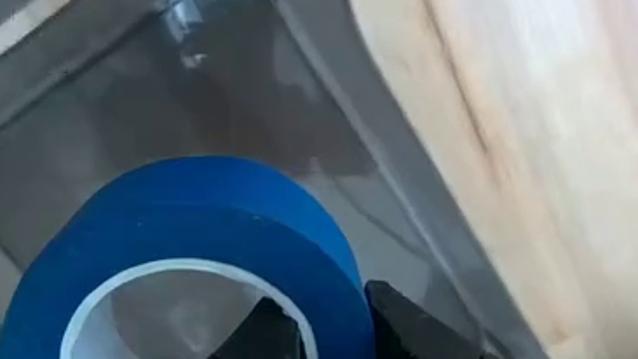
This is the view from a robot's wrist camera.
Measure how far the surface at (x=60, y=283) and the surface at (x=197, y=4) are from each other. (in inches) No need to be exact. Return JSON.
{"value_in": 4}

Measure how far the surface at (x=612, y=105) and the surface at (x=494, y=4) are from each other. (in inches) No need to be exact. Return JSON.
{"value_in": 2}

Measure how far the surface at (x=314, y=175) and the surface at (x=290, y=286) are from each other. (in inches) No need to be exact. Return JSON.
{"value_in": 4}

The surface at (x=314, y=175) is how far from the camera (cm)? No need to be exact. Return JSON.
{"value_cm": 19}

